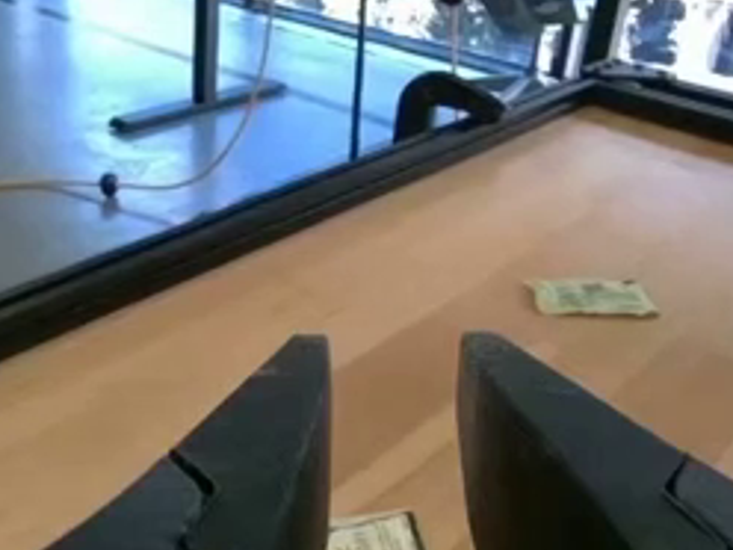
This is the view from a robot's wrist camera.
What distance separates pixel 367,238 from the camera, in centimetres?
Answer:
54.0 centimetres.
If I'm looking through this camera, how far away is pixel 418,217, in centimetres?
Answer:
57.2 centimetres.
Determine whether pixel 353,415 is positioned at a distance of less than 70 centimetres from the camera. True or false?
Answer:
True.
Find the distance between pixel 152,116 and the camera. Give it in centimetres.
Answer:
300.8 centimetres.
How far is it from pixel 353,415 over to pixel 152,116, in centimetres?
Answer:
276.1 centimetres.
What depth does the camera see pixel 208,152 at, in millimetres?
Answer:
2857 millimetres.
